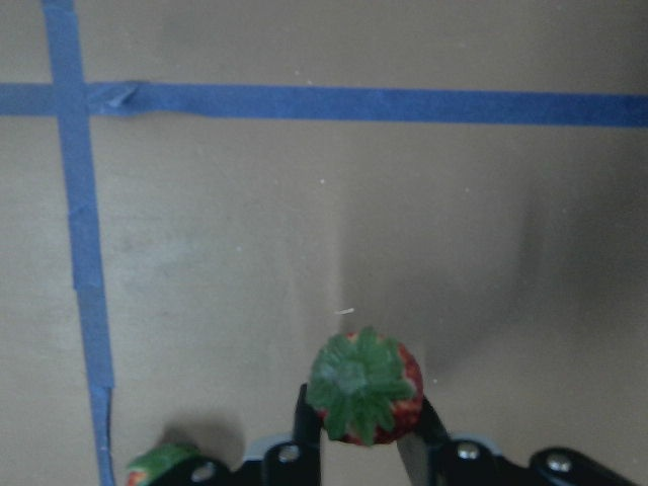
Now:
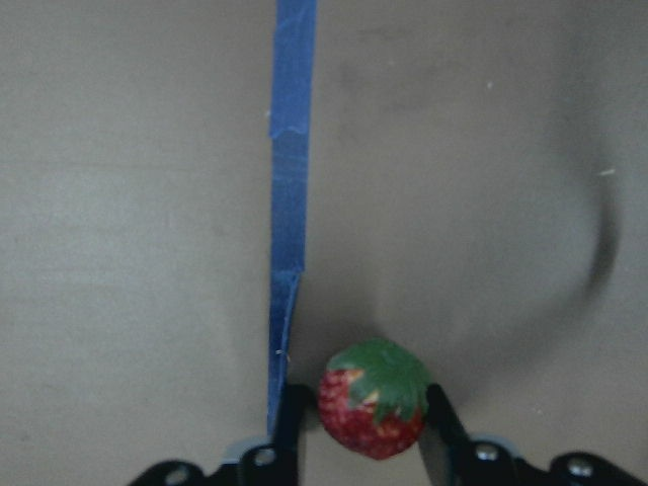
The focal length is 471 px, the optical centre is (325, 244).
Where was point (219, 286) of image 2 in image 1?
[49, 396]
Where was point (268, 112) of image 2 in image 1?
[71, 272]
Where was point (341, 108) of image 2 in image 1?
[125, 268]
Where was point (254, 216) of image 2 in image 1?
[70, 345]
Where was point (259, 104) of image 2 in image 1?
[64, 266]
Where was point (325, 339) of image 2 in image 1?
[138, 438]
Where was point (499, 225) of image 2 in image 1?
[264, 351]
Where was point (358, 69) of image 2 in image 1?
[134, 240]
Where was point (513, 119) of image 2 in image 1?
[261, 273]
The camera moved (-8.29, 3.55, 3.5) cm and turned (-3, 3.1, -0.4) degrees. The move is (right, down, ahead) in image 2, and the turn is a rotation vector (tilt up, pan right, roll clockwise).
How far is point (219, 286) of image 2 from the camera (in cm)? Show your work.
In image 1: (49, 396)
Lens distortion: small
With the camera's turn undone = (49, 396) rotated by (3, -3.1, 0.4) degrees = (17, 372)
Parallax in x = 17 − 219 = -202 px
Pixels from centre = 17 − 325 = -308 px
Depth = (focal length × move right − pixels from centre × move ahead) ÷ parallax = (471 × (-8.29) − (-308) × 3.5) ÷ (-202) = (-3904.59 − (-1078)) ÷ (-202) = -2826.59 ÷ (-202) = 14.0 cm
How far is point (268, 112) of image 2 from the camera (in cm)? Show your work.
In image 1: (71, 272)
Lens distortion: small
With the camera's turn undone = (71, 272) rotated by (3, -3.1, 0.4) degrees = (37, 246)
Parallax in x = 37 − 268 = -231 px
Pixels from centre = 37 − 325 = -288 px
Depth = (focal length × move right − pixels from centre × move ahead) ÷ parallax = (471 × (-8.29) − (-288) × 3.5) ÷ (-231) = (-3904.59 − (-1008)) ÷ (-231) = -2896.59 ÷ (-231) = 12.5 cm
